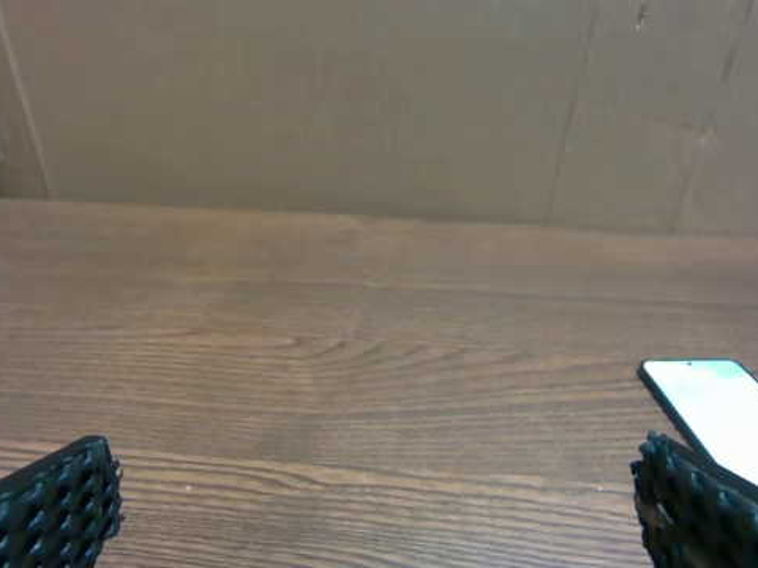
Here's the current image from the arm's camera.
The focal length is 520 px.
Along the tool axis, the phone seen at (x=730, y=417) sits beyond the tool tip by 18.7 cm.
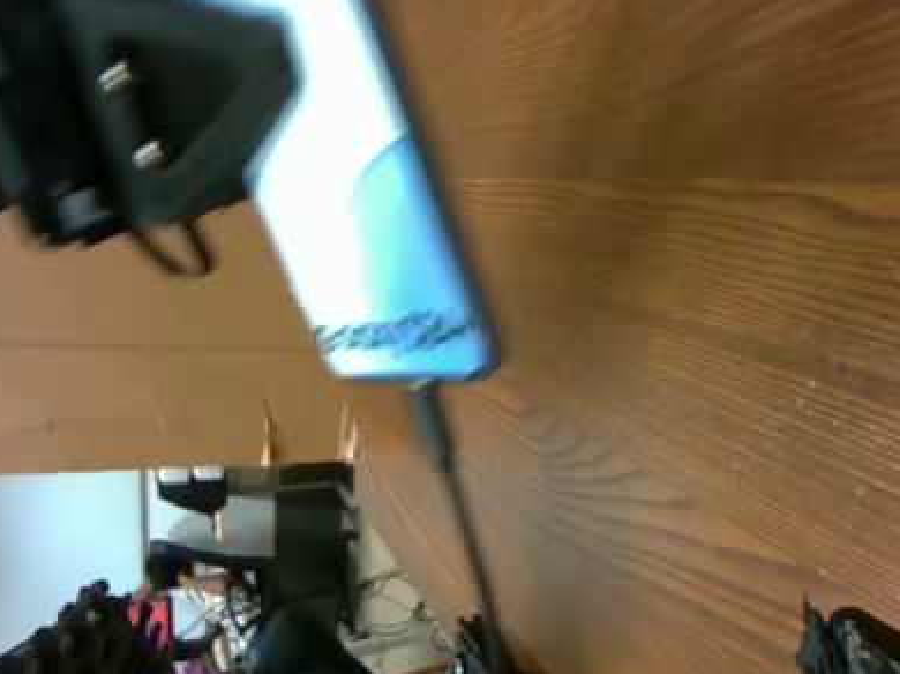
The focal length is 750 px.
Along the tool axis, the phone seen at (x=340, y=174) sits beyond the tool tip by 11.0 cm.
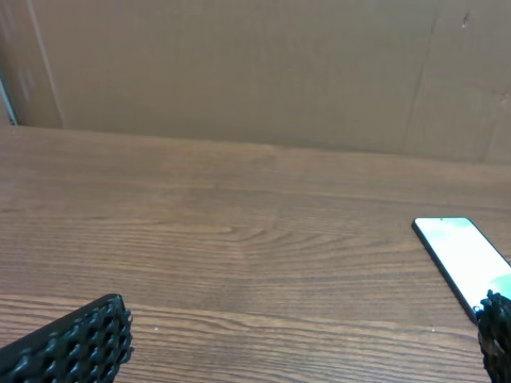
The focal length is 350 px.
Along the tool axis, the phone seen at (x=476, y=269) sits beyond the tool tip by 21.0 cm.
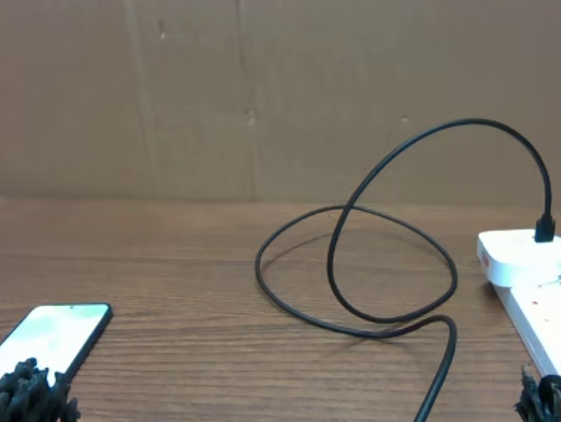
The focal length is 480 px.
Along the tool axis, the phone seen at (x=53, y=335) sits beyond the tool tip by 24.5 cm.
